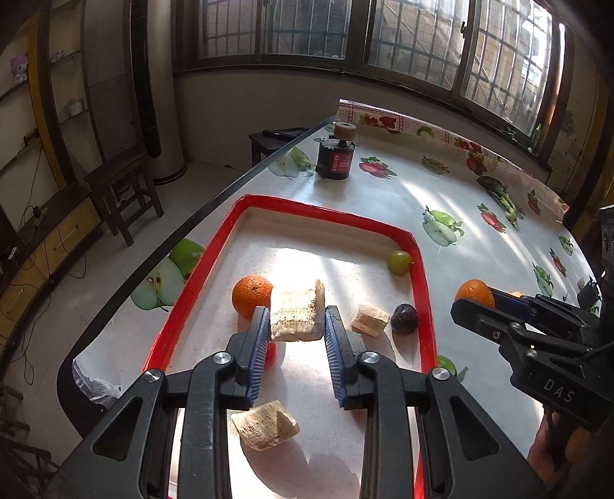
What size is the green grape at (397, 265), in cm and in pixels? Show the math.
Physical size: about 2.7 cm
Edge pixels: (395, 275), (402, 250)
Size in pixels = sqrt((402 - 395)^2 + (275 - 250)^2) = 26 px
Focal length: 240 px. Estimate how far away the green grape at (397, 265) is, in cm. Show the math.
Depth = focal length * physical size / size in pixels = 240 * 2.7 / 26 = 24.9 cm
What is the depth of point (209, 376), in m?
0.068
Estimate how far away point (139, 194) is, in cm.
135.6
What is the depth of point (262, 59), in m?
1.199
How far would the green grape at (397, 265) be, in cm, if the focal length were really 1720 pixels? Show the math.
Depth = focal length * physical size / size in pixels = 1720 * 2.7 / 26 = 178.6 cm
